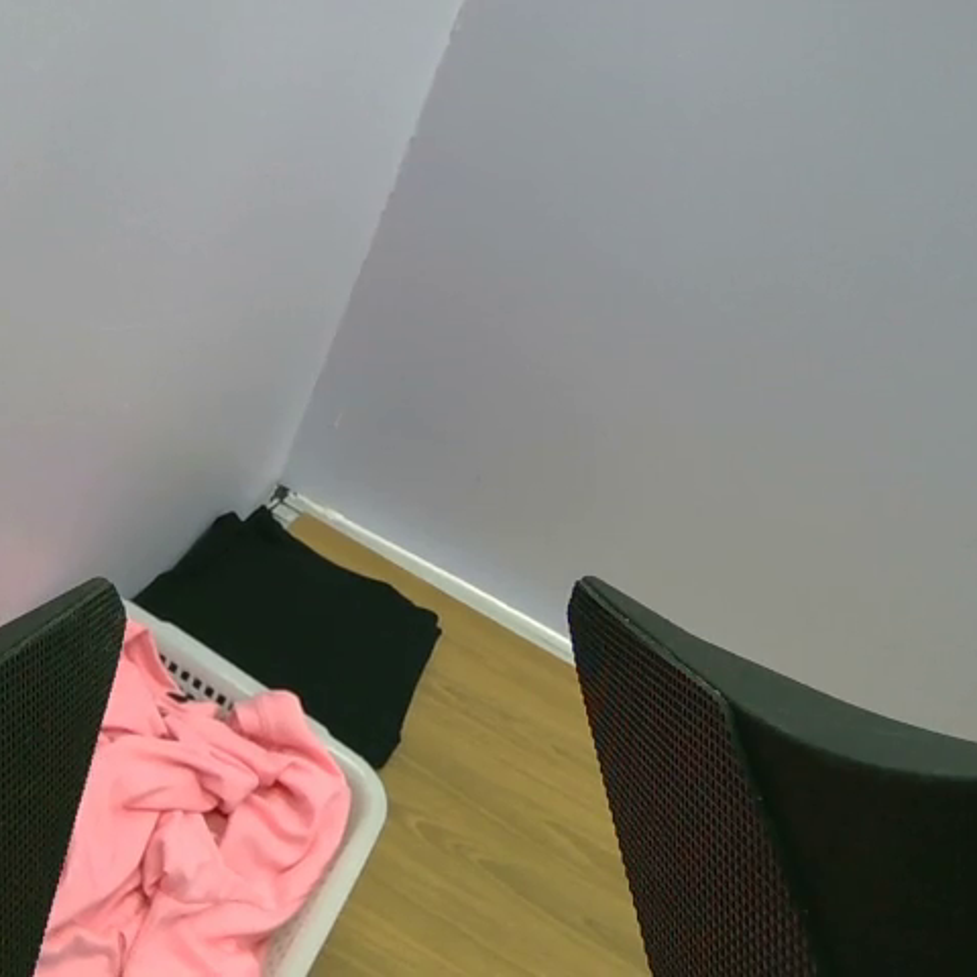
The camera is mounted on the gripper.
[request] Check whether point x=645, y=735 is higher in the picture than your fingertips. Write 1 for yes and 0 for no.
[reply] 0
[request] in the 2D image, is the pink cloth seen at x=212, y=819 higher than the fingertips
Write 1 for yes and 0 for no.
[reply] 0
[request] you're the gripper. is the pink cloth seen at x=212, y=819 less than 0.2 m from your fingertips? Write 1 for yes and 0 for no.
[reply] 0
